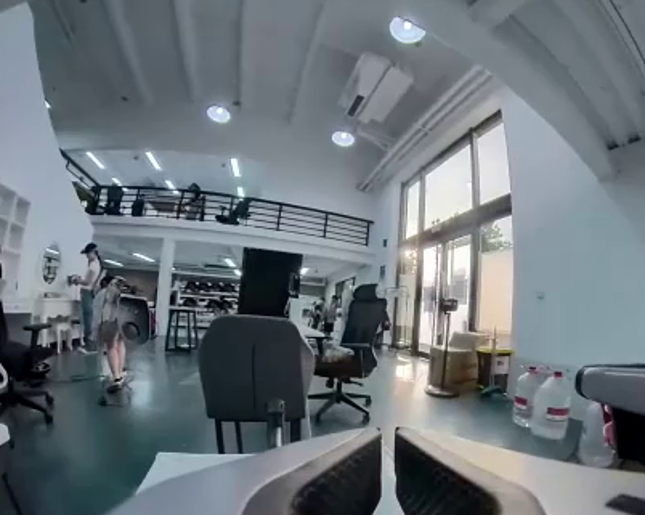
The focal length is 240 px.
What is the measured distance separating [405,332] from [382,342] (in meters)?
0.807

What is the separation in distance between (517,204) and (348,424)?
129.55 inches

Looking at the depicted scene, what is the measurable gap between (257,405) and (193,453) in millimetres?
863

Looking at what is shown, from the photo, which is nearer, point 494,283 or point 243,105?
point 494,283

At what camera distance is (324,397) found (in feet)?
6.316

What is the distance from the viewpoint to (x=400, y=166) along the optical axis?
5983mm

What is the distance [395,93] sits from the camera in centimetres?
446.8

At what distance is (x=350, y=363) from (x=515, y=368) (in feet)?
6.438

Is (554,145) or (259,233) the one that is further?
(259,233)

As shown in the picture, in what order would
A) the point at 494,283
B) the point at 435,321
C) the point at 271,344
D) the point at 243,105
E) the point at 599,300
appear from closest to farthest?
the point at 271,344
the point at 599,300
the point at 494,283
the point at 435,321
the point at 243,105

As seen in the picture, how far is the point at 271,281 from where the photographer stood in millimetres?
1645

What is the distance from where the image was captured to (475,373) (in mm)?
2442

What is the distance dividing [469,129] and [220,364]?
5.514m

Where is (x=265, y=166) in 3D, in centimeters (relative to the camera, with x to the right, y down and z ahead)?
(-155.2, -243.8, 663.6)

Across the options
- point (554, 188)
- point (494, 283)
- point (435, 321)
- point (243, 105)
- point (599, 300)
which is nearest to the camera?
point (599, 300)

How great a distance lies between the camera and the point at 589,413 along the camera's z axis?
0.777 meters

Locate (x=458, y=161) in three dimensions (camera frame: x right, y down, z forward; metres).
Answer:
(2.614, -2.073, 4.385)

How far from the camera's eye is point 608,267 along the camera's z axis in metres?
1.302

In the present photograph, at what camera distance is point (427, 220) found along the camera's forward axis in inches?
199.59

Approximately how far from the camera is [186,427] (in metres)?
1.465

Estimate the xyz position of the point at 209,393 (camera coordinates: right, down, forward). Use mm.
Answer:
(-457, 494, 834)

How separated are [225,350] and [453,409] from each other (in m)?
2.130

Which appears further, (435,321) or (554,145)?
(435,321)
